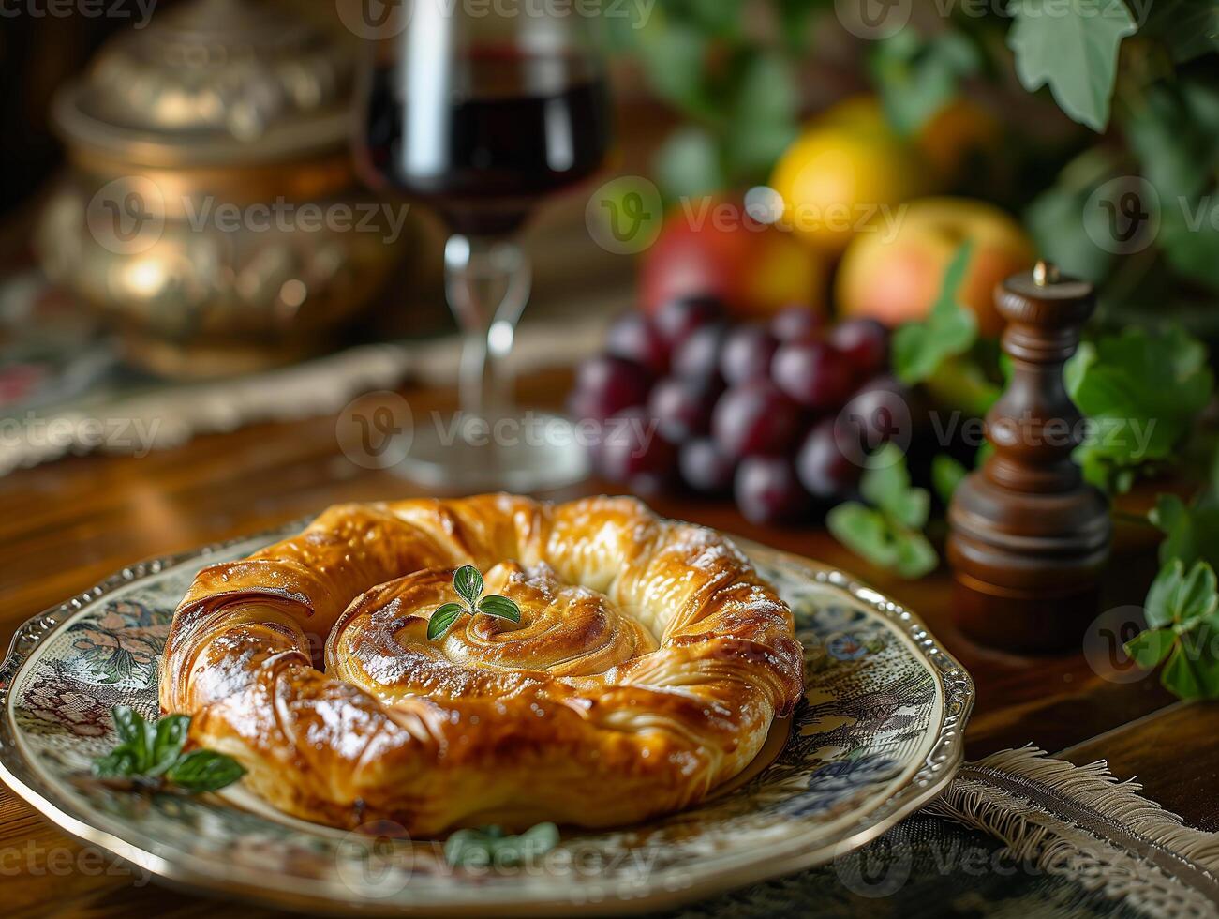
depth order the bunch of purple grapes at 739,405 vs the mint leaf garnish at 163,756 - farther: The bunch of purple grapes.
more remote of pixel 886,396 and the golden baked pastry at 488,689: Pixel 886,396.
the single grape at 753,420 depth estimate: 75.3 centimeters.
